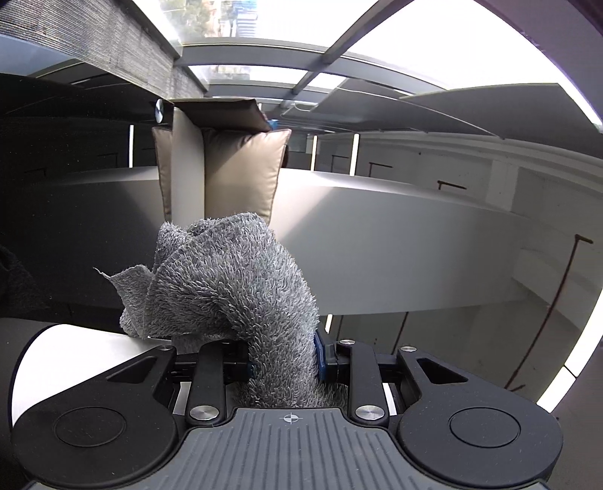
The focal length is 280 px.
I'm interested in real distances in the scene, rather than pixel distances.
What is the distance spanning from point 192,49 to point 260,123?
54.86 inches

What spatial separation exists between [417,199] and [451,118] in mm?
1511

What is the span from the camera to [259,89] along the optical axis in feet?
10.518

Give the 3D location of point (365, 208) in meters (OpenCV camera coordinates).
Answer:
(0.525, -0.405, 1.928)

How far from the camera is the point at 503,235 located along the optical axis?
234.5cm

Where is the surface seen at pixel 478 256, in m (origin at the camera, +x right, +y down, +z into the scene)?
(1.877, -0.095, 2.358)

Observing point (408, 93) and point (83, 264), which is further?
point (408, 93)

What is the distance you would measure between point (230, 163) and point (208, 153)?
12.4 cm

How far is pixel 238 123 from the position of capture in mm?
1086

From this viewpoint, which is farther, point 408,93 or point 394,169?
point 394,169

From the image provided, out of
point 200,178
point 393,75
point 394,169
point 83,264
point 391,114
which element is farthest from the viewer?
point 394,169

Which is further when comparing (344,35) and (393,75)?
(393,75)

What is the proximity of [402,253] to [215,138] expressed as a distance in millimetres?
1635

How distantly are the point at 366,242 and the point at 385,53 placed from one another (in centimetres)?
161.8

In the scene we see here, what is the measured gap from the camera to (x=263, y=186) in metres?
1.371

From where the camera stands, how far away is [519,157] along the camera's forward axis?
7.900 feet

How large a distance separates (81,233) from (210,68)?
2.329 m

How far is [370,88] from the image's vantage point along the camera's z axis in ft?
7.278

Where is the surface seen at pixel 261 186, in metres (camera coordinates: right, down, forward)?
(-0.148, -0.394, 1.360)

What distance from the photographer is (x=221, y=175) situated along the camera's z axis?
1.285 m

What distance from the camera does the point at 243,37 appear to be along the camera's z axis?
63.93 inches

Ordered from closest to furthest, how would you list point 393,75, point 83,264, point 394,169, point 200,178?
point 200,178 → point 83,264 → point 393,75 → point 394,169
